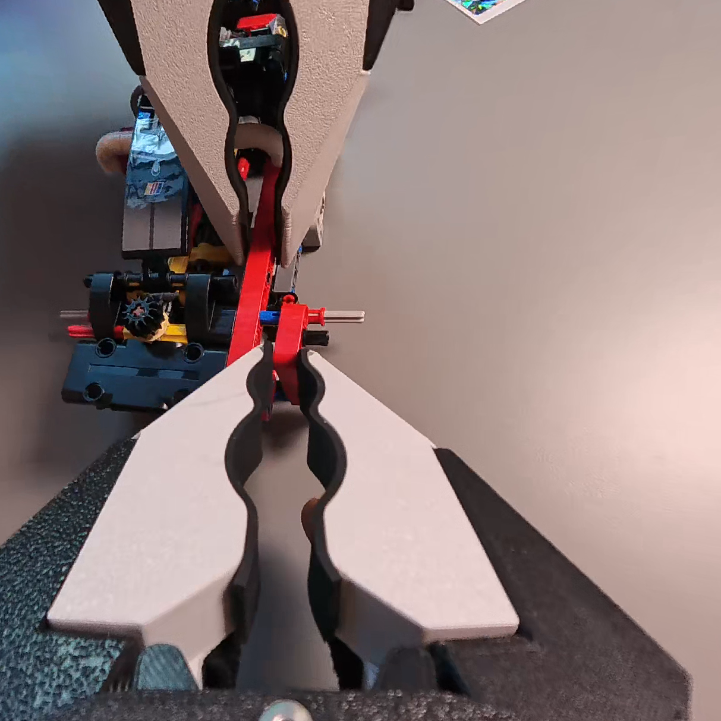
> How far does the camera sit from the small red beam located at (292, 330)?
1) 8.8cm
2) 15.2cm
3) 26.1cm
2) 15.2cm
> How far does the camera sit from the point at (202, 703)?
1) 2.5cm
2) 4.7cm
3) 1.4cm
2) 4.7cm
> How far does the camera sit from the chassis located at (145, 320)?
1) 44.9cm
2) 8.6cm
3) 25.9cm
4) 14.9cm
4) 14.9cm
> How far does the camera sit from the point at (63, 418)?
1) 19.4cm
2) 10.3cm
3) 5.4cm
1) 19.4cm
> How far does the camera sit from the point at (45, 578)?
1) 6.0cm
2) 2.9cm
1) 6.0cm
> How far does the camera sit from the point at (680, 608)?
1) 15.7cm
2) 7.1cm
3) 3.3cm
1) 15.7cm
